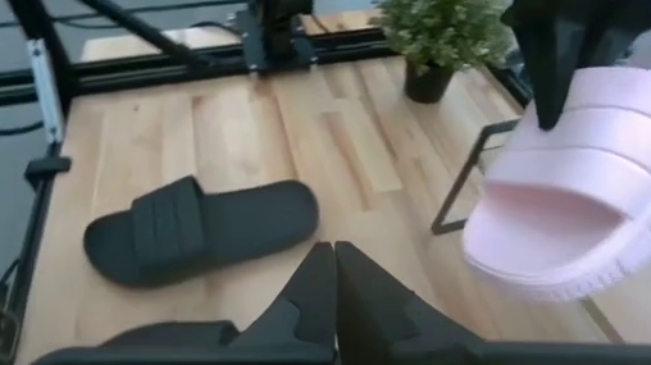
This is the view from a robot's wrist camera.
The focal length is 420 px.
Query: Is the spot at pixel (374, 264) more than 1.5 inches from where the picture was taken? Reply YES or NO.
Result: YES.
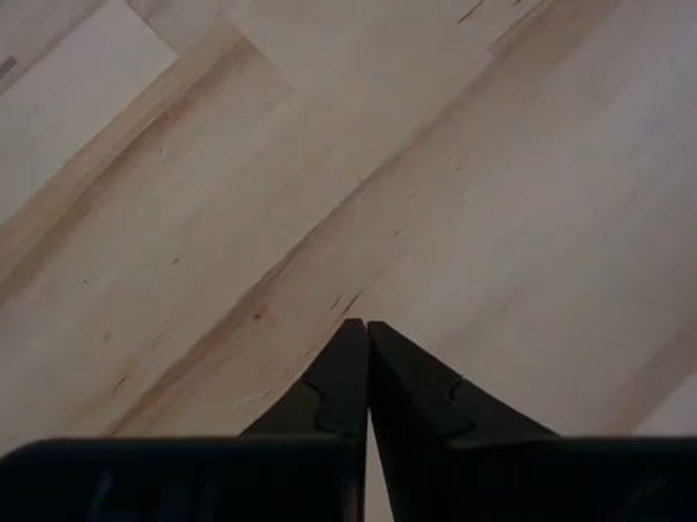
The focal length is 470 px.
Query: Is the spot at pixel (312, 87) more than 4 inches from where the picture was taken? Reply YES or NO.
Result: YES.
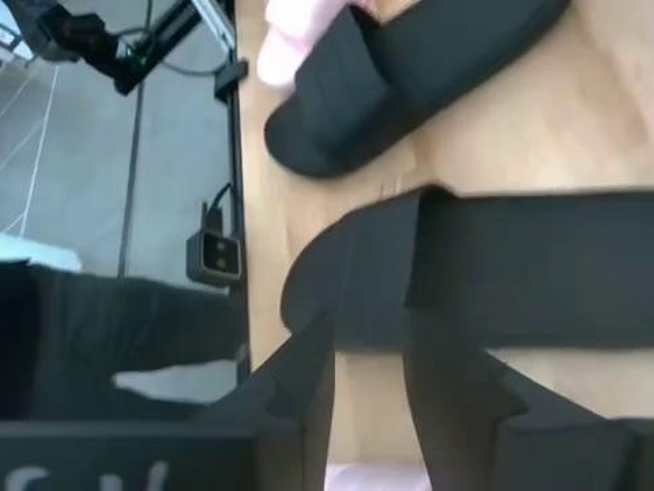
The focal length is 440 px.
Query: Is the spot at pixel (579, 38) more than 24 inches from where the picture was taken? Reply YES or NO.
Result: NO.
